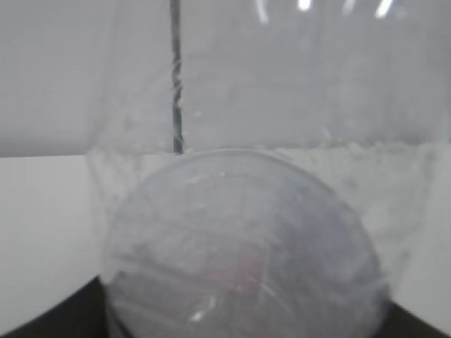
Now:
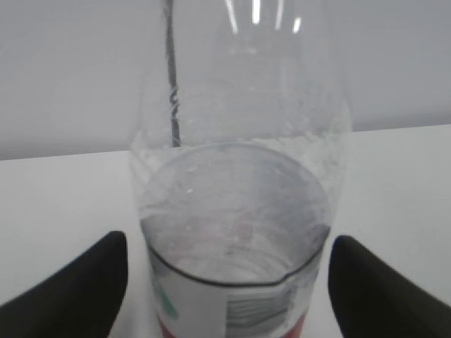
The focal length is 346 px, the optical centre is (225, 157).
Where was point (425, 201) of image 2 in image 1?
out of view
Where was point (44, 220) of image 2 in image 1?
[25, 226]
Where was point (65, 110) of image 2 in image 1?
[60, 105]
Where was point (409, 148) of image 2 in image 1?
[435, 166]
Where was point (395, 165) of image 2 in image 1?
[422, 185]
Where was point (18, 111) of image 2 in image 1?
[8, 103]
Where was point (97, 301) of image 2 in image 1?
on the gripper
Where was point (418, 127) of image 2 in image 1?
[444, 144]
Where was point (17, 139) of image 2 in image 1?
[6, 134]
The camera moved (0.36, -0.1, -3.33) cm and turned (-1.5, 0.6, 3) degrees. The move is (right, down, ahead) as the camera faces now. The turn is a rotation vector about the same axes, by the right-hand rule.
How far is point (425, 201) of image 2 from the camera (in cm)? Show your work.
Match in image 1: out of view, so can't triangulate
Estimated depth ≈ 30.5 cm
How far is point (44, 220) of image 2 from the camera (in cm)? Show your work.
Match in image 1: (25, 226)
Lens distortion: small
Without the rotation = (25, 226) rotated by (1.5, -0.6, -3) degrees = (25, 227)
Disparity in x = 25 - 44 = -19 px
Pixels from centre = 25 - 225 = -200 px
Depth = (focal length · move right - pixels from centre · move ahead) / disparity = (346 · 0.36 - (-200) · (-3.33)) / (-19) = (124.56 - 666) / (-19) = -541.44 / (-19) = 28.5 cm
